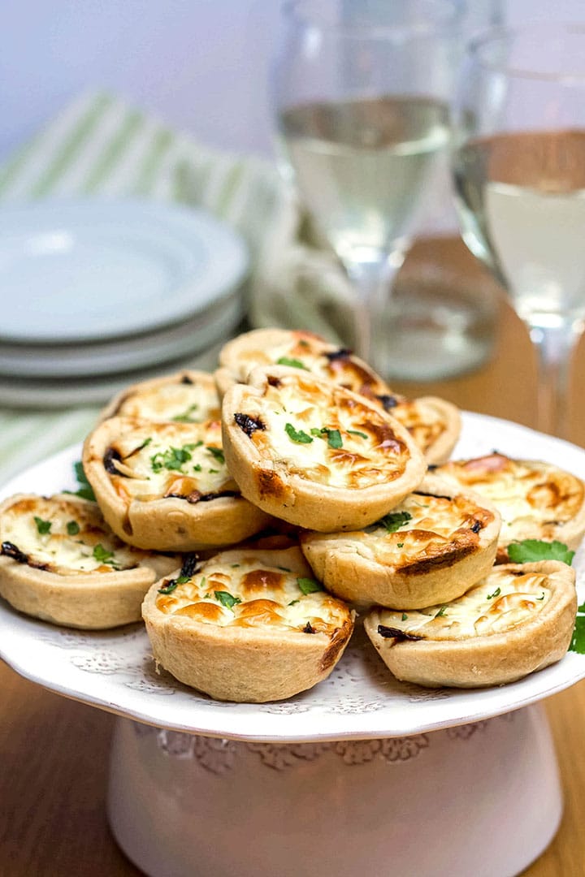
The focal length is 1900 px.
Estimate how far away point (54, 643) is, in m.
0.62
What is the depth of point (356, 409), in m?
0.65
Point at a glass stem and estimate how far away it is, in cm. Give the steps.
Position in the image: (372, 304)
Edges: (368, 363), (375, 261)
Apparent size = √((375 - 368)² + (363 - 261)²) = 102 px
Physical size ≈ 5.1 cm
Depth = focal length · physical size / apparent size = 1900 · 5.1 / 102 = 95.0 cm
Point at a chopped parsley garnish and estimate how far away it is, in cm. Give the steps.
Position in the image: (539, 551)
Edges: (508, 550), (574, 552)
Apparent size = √((574 - 508)² + (552 - 550)²) = 66 px
Physical size ≈ 2.2 cm
Depth = focal length · physical size / apparent size = 1900 · 2.2 / 66 = 63.3 cm
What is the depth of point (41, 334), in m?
0.95
